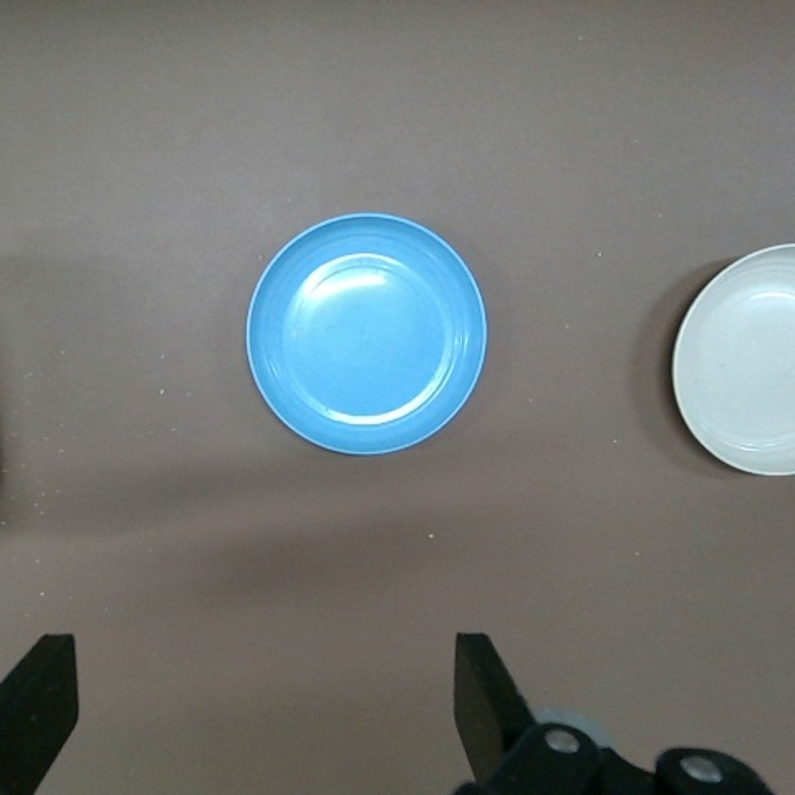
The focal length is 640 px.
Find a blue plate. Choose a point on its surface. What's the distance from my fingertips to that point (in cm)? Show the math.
Where the fingertips would meet: pixel (268, 647), depth ≈ 16.4 cm
Blue plate: pixel (366, 322), depth ≈ 54.2 cm
Forward = object depth − fingertip depth = 54.2 − 16.4 = 37.8 cm
Right of the fingertips ≈ 6.0 cm
Down from the fingertips ≈ -13.2 cm
Straight-line distance = √(forward² + right² + down²) = √(37.8² + 6.0² + (-13.2)²) = 40.5 cm
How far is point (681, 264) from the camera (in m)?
0.549
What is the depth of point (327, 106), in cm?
52.8
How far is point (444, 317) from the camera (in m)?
0.539
